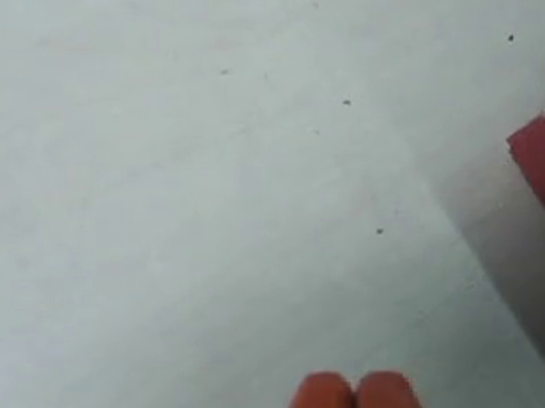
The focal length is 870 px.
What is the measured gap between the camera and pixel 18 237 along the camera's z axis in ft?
0.551

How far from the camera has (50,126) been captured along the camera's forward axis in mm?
172

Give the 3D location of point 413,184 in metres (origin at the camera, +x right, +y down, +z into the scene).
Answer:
(0.029, -0.004, 0.176)

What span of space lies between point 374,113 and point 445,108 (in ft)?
0.050

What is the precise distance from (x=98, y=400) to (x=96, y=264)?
0.025m

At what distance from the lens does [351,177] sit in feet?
0.575

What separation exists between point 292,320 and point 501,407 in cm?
4.5

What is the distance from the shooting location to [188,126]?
17.4cm

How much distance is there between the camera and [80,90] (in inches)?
6.85

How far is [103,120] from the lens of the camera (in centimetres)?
17.3

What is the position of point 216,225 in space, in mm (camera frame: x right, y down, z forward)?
(-11, 4, 171)

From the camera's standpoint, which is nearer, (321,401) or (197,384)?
(321,401)

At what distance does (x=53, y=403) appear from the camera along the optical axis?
16.3cm

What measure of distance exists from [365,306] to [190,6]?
7.0 cm

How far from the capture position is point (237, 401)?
165 millimetres

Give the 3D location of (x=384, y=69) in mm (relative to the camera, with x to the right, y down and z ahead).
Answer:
(23, -28, 180)

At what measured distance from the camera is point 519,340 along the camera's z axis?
0.563 ft

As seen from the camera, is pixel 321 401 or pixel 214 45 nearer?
pixel 321 401

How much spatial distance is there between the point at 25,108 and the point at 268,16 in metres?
0.051

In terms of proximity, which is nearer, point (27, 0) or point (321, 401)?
point (321, 401)
